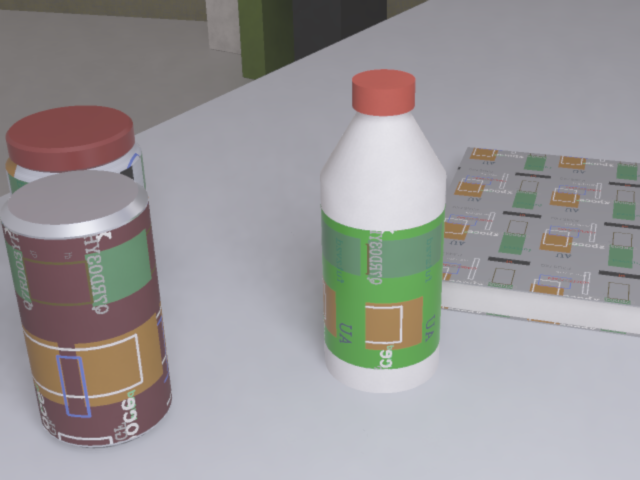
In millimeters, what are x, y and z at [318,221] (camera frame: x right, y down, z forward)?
(-1, -13, 675)

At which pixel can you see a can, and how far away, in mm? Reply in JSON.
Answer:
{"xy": [89, 305], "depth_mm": 423}

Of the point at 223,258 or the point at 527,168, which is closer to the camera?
the point at 223,258

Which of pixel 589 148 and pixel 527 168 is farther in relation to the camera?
pixel 589 148

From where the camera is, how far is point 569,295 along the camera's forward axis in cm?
54.0

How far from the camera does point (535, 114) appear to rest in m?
0.851

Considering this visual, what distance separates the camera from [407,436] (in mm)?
467

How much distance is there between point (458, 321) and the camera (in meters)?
0.556

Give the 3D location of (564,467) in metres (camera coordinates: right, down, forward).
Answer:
(0.114, 0.106, 0.445)

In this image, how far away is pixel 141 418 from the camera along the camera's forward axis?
18.20 inches

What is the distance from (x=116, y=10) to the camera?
12.620ft

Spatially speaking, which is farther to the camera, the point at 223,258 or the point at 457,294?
the point at 223,258

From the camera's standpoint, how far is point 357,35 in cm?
108.7

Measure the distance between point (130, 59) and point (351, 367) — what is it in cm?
299.9

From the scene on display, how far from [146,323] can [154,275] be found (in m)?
0.023

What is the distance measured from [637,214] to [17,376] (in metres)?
0.399

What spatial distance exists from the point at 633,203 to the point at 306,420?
0.295 m

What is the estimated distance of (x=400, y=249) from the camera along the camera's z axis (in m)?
0.458
